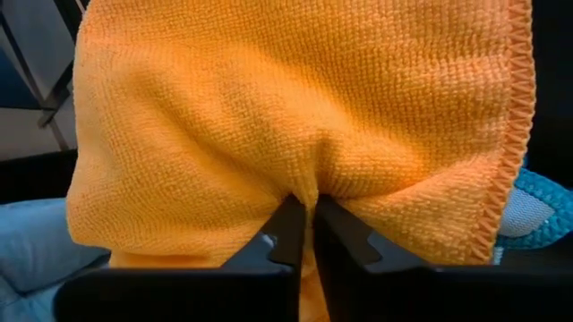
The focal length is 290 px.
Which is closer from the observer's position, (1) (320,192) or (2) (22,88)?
(1) (320,192)

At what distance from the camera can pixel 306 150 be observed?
0.10m

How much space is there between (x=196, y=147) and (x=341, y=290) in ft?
0.24

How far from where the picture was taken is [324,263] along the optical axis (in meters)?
0.09

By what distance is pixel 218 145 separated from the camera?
10.8 cm

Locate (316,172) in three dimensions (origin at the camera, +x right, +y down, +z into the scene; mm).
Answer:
(11, 4, 100)

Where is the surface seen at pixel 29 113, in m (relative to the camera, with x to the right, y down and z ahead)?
(-1.872, -0.338, 2.118)

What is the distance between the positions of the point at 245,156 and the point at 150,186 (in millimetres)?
39

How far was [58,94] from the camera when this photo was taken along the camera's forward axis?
6.253 ft

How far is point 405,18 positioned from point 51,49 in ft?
7.93

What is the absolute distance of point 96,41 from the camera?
11.9 cm

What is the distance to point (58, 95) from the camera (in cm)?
190.8

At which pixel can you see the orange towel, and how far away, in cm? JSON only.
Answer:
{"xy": [304, 117], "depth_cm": 9.9}

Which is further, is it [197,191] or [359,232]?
[197,191]

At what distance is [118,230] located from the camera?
118mm

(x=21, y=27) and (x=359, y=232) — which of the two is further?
(x=21, y=27)

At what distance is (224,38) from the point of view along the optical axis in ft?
0.38

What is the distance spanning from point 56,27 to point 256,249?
2.36m
